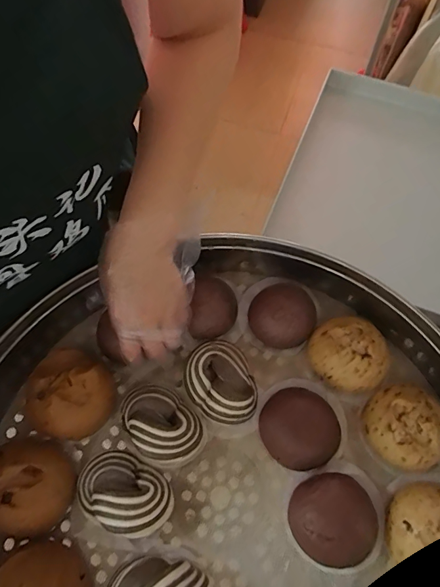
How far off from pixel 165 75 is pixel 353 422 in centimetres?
37.9

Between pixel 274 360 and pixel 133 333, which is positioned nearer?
pixel 133 333

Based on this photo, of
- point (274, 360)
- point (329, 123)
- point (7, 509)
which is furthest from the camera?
point (329, 123)

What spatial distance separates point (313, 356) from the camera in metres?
0.44

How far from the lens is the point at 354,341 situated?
418mm

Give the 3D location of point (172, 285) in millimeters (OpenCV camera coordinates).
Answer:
(-47, -8, 403)

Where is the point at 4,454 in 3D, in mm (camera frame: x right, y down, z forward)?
(-206, 153, 387)

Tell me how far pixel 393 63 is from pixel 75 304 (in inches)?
39.53

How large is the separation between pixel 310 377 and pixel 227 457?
4.94 inches

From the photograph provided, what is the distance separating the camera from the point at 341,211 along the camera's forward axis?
2.252 ft

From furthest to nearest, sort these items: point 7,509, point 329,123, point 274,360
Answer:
point 329,123 → point 274,360 → point 7,509

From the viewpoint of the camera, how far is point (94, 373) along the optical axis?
0.42m

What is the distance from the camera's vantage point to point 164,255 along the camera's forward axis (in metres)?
0.39

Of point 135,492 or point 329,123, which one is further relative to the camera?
point 329,123

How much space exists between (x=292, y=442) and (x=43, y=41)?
1.212 feet

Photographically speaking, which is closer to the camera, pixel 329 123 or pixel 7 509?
pixel 7 509

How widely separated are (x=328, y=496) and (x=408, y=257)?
41.4 centimetres

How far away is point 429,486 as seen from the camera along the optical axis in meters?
0.37

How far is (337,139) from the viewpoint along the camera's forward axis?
66.9cm

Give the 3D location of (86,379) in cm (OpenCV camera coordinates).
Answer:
(-13.6, 8.8, 41.2)

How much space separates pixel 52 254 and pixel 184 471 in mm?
257

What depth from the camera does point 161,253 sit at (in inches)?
15.23

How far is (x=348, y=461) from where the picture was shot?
415mm
